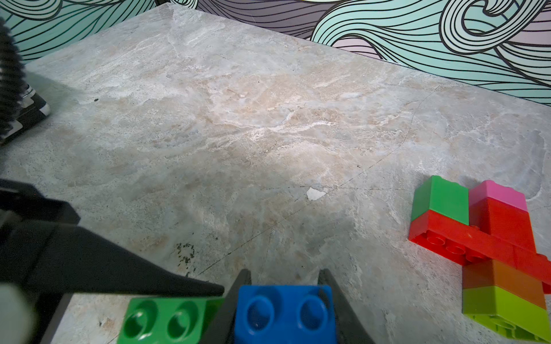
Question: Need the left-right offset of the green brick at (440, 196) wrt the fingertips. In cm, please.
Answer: right by 14.7 cm

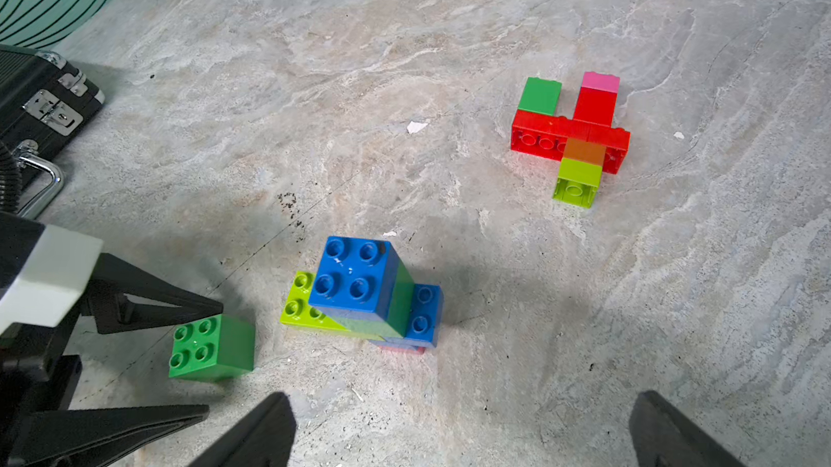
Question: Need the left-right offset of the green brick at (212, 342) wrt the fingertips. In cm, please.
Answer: left by 16.8 cm

